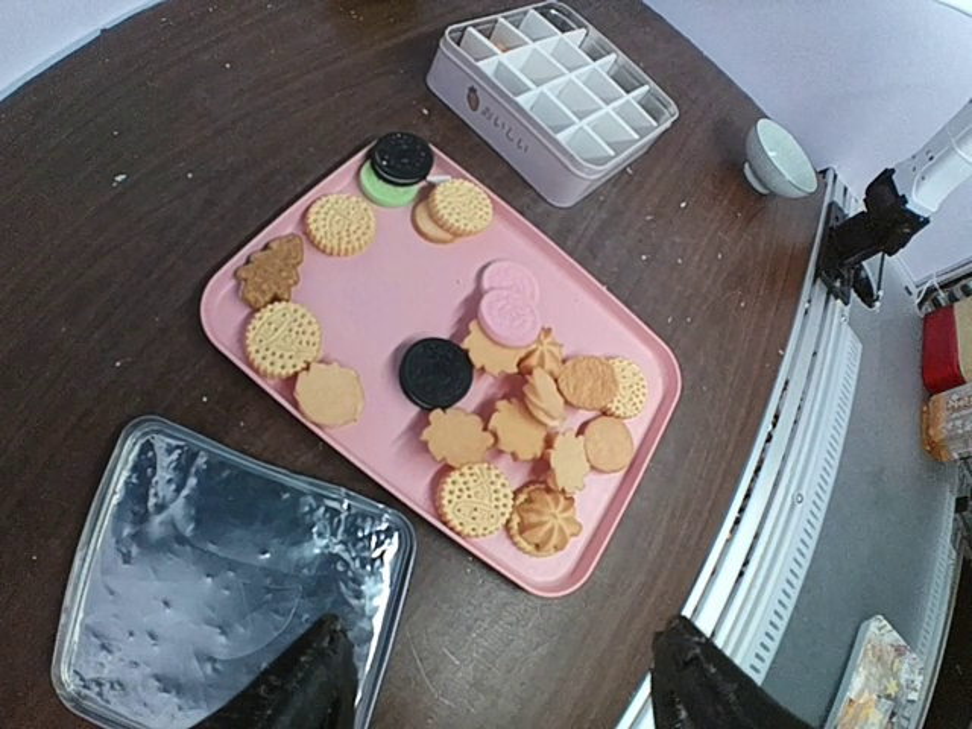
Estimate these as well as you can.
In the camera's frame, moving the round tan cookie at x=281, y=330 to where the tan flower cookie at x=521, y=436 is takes 5.7 inches to the right, 2.6 inches down and 1.3 inches forward.
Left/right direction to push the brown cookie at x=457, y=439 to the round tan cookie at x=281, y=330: left.
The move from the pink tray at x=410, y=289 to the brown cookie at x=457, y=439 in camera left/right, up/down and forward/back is 1.4 inches to the right, 3.8 inches down and 1.3 inches back.
